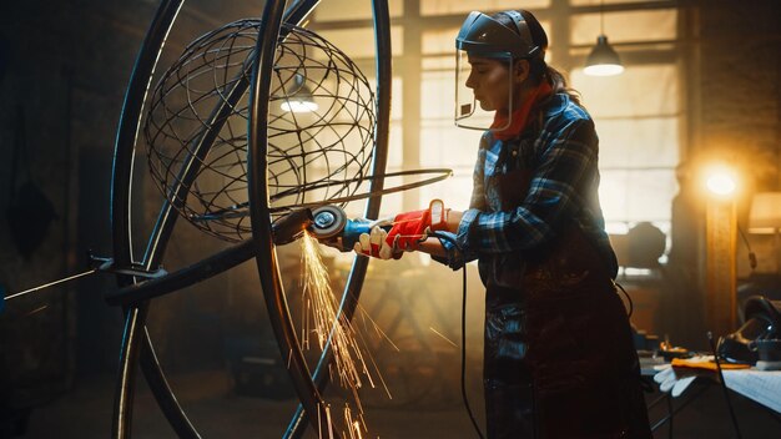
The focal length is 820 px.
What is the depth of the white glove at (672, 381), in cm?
371.8
